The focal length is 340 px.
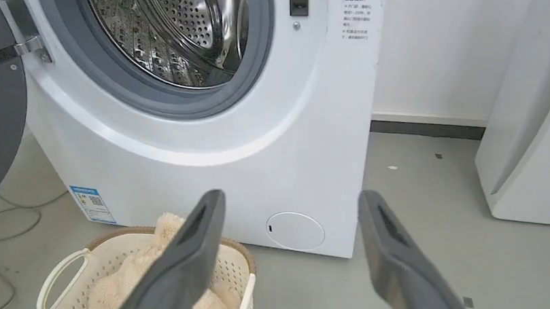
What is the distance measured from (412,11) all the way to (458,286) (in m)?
0.630

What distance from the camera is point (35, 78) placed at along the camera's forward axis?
55.8 cm

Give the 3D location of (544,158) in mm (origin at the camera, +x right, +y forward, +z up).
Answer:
(491, 585, -6)

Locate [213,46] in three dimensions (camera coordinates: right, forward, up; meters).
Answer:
(-0.152, 0.862, 0.269)

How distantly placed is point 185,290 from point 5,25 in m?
0.583

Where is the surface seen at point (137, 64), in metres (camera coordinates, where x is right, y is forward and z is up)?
(-0.245, 0.616, 0.161)

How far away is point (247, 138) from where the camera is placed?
1.759ft

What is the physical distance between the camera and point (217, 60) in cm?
88.3

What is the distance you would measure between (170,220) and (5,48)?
0.337 meters

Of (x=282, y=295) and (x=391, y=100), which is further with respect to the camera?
(x=391, y=100)

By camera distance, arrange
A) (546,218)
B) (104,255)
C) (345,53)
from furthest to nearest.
(546,218)
(104,255)
(345,53)

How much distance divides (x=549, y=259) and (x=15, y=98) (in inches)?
38.92

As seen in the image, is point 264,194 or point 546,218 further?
point 546,218

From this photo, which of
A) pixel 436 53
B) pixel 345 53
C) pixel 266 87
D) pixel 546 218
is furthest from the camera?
pixel 436 53

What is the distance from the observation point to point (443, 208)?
76.1 cm

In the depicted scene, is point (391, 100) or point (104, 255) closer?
point (104, 255)

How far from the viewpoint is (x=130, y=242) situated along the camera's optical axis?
0.580 m

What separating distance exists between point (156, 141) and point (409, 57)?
0.668 metres

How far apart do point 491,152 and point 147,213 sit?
76.6 centimetres

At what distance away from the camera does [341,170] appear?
0.510 meters

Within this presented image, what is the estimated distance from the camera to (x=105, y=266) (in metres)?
0.564

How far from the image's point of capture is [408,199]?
79.7 cm

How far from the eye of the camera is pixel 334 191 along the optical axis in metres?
0.541
